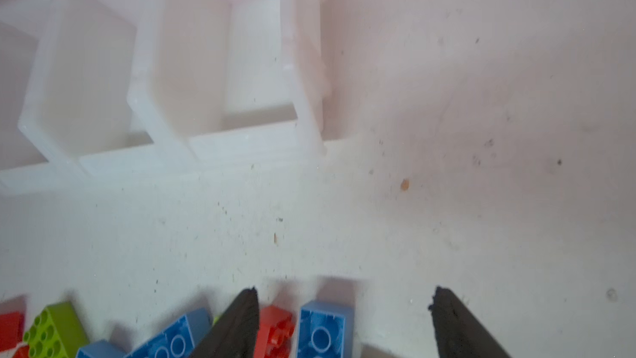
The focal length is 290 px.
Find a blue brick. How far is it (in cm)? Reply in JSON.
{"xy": [325, 323], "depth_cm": 18.9}
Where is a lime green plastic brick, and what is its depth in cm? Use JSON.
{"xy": [56, 335], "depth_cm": 25.3}
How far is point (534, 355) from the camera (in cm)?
16.5
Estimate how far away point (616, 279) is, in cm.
16.2
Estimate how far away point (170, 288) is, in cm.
24.9
